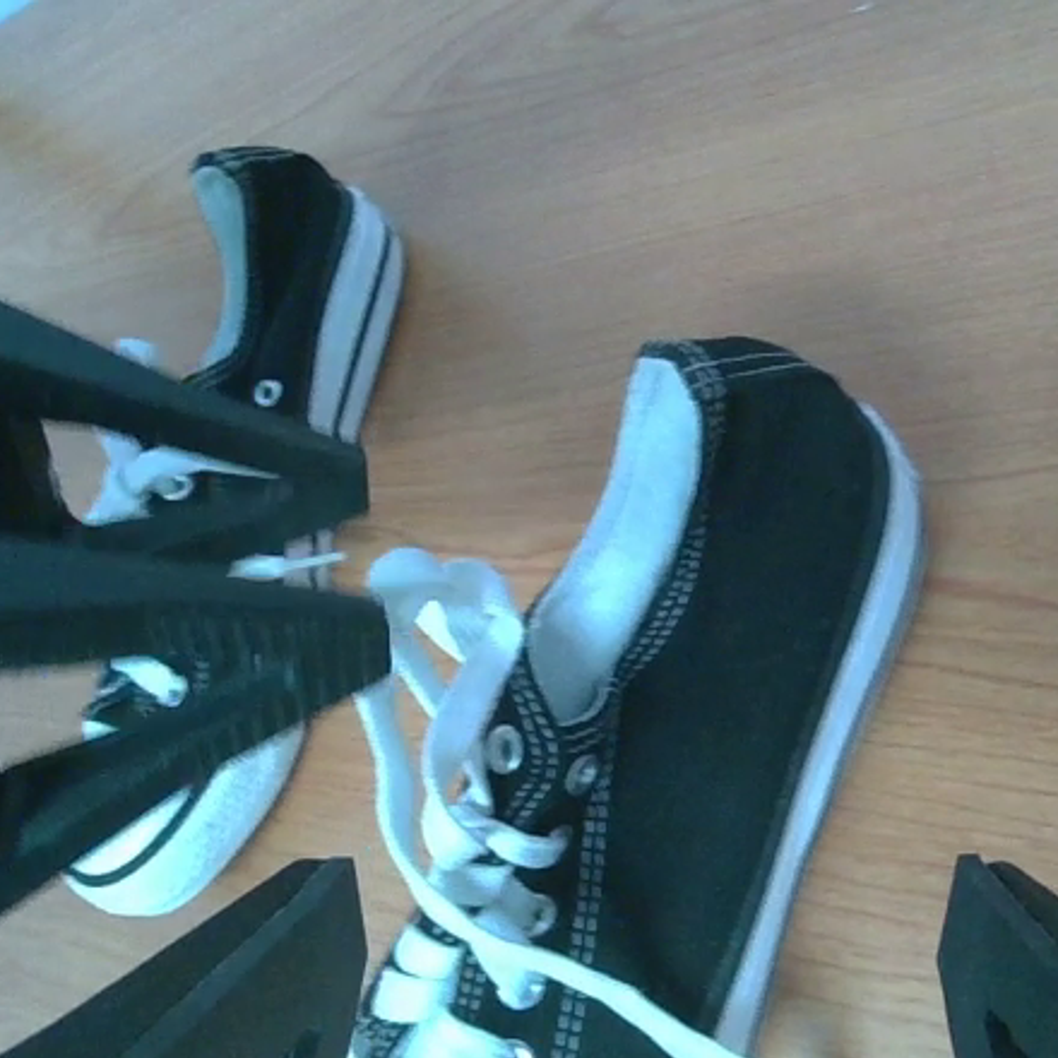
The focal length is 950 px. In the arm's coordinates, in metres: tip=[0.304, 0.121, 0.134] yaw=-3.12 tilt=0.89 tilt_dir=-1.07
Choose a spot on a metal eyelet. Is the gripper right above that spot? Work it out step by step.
Metal eyelet: at (503, 744)
Going straight down, the gripper lands at: (948, 896)
Offset right in the image ≈ -0.072 m
Offset up in the image ≈ 0.030 m
Image right, in the arm's axes = (cos(yaw), sin(yaw)) = (cos(-3.12), sin(-3.12)) = (-1.000, -0.022)
Image up, in the arm's axes = (-sin(yaw), cos(yaw)) = (0.022, -1.000)
Move = offset right × image right + offset up × image up = -0.072 × (-1.000, -0.022) + 0.030 × (0.022, -1.000) = (0.073, -0.028) m
New position = tip + move = (0.304, 0.121) + (0.073, -0.028) = (0.377, 0.093) m
Length of the move = √(0.073² + (-0.028)²) = 0.078 m
Lined up (within 0.02 m)? 0.078 ≥ 0.02, so no
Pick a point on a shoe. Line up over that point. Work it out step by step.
Shoe: at (643, 739)
Going straight down, the gripper lands at: (948, 896)
Offset right in the image ≈ -0.057 m
Offset up in the image ≈ 0.033 m
Image right, in the arm's axes = (cos(yaw), sin(yaw)) = (cos(-3.12), sin(-3.12)) = (-1.000, -0.022)
Image up, in the arm's axes = (-sin(yaw), cos(yaw)) = (0.022, -1.000)
Move = offset right × image right + offset up × image up = -0.057 × (-1.000, -0.022) + 0.033 × (0.022, -1.000) = (0.058, -0.032) m
New position = tip + move = (0.304, 0.121) + (0.058, -0.032) = (0.362, 0.089) m
Length of the move = √(0.058² + (-0.032)²) = 0.066 m
Lined up before moving (within 0.02 m)? 0.066 ≥ 0.02, so no
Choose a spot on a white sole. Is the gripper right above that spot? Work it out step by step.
White sole: at (893, 587)
Going straight down, the gripper lands at: (948, 896)
Offset right in the image ≈ -0.002 m
Offset up in the image ≈ 0.063 m
Image right, in the arm's axes = (cos(yaw), sin(yaw)) = (cos(-3.12), sin(-3.12)) = (-1.000, -0.022)
Image up, in the arm's axes = (-sin(yaw), cos(yaw)) = (0.022, -1.000)
Move = offset right × image right + offset up × image up = -0.002 × (-1.000, -0.022) + 0.063 × (0.022, -1.000) = (0.003, -0.063) m
New position = tip + move = (0.304, 0.121) + (0.003, -0.063) = (0.307, 0.058) m
Length of the move = √(0.003² + (-0.063)²) = 0.063 m
Lined up (within 0.02 m)? 0.063 ≥ 0.02, so no
